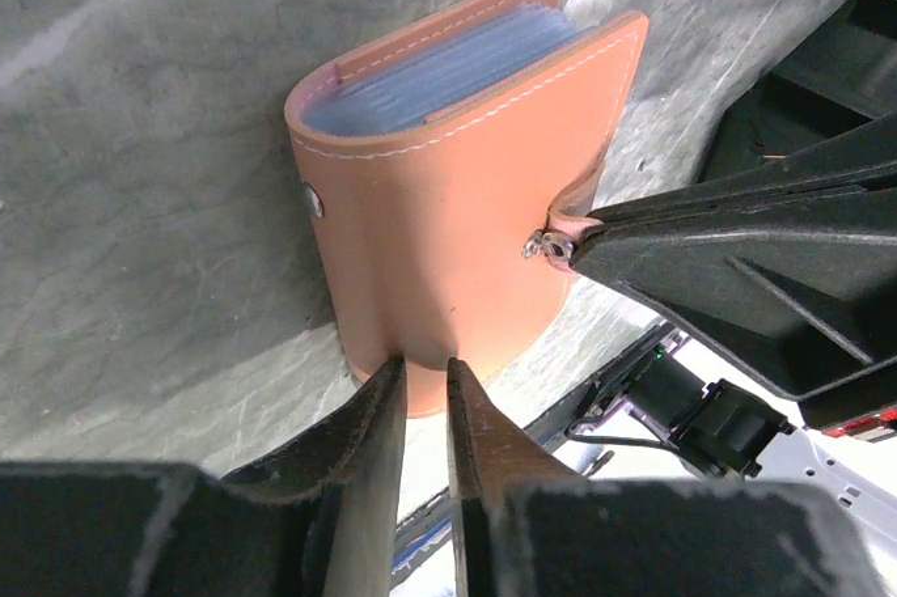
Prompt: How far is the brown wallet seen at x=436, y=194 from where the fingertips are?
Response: About 6.1 centimetres.

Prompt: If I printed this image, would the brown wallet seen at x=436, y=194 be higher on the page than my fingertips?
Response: Yes.

